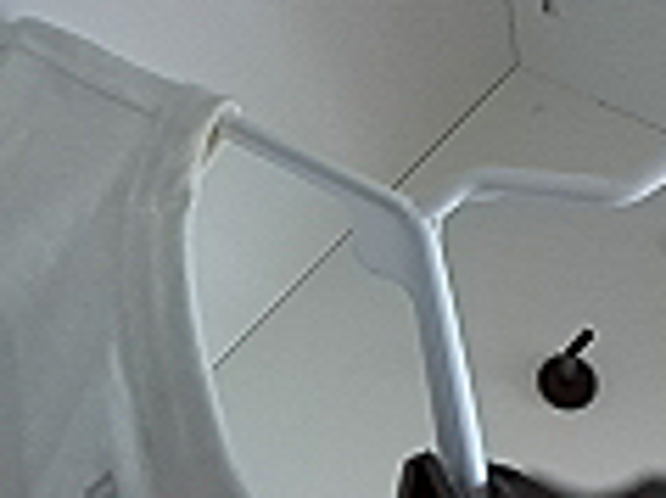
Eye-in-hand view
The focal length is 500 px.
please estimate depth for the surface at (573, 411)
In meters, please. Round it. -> Approximately 0.31 meters.
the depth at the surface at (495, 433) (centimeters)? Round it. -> That's 31 centimeters.
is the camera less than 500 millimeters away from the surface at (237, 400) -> yep
